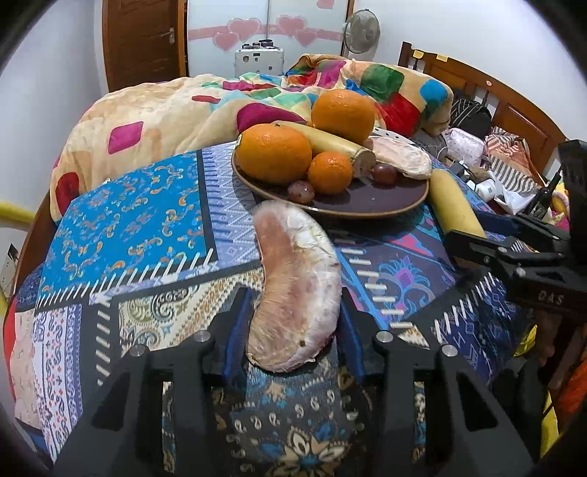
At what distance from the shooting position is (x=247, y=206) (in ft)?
0.593

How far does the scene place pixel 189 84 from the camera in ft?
2.101

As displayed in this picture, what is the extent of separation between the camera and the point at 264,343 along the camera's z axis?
9.8 centimetres

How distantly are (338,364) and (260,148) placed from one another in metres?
0.149

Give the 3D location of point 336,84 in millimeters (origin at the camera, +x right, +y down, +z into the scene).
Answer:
(158, -572, 698)

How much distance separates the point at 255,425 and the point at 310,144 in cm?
21.1

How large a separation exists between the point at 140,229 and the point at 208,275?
0.084m

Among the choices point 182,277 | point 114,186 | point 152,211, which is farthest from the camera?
point 114,186

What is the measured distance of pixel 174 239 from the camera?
0.154 meters

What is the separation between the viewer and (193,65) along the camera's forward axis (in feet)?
4.353

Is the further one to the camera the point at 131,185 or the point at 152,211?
the point at 131,185

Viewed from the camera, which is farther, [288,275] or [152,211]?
[152,211]

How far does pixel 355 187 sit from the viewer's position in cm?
19.5

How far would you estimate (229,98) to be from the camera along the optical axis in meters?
0.405

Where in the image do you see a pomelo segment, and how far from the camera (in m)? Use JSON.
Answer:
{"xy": [402, 156], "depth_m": 0.197}

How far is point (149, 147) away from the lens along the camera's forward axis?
35.8cm

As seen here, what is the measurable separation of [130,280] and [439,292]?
0.707ft

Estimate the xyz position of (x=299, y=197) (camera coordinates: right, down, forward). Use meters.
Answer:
(0.004, -0.027, 0.154)

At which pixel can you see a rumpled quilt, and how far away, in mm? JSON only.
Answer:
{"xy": [183, 106], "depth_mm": 415}
